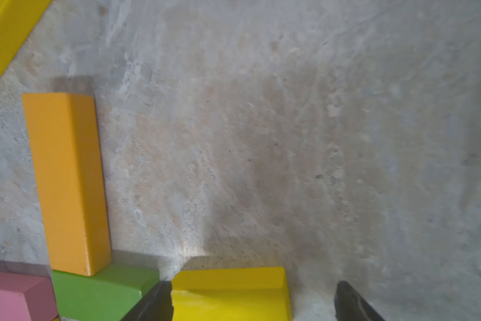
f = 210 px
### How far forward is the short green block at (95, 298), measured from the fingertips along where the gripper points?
1.2 cm

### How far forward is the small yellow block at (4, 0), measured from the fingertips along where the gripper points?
5.8 cm

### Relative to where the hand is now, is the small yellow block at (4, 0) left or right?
Left

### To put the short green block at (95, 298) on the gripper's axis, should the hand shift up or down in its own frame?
Down

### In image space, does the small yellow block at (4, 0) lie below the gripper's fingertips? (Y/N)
N

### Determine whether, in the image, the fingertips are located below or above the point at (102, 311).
Above

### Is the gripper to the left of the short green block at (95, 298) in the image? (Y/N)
N

